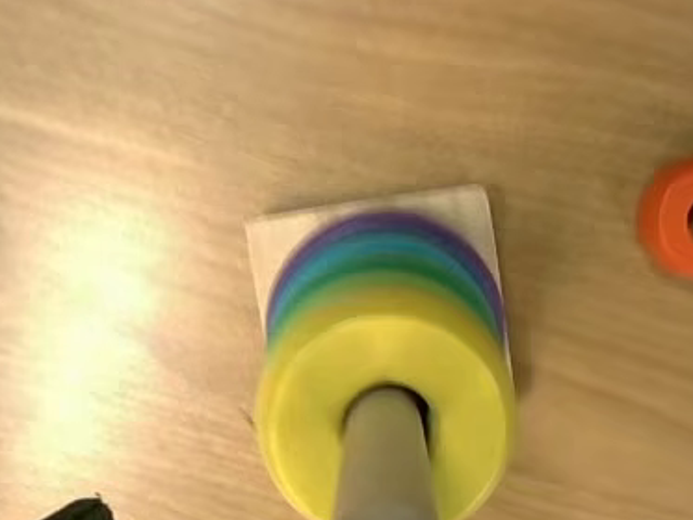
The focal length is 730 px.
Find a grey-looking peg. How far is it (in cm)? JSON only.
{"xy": [383, 506], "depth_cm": 9.0}
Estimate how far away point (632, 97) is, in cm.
26.3
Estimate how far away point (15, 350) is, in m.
0.267
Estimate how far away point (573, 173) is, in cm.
26.6
